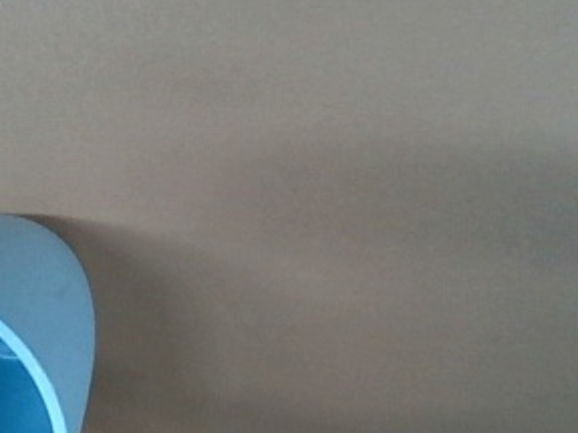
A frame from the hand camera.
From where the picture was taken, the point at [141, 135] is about 238 millimeters away.
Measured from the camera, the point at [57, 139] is 236 millimeters away.
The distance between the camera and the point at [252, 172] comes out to 244 millimeters.
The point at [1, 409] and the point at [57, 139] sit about 87 millimeters from each other.
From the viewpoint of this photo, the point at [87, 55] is 232 millimeters away.
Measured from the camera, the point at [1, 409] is 232 millimeters away.
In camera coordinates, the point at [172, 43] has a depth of 234 millimeters.
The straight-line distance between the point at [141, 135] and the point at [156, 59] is 23 millimeters.
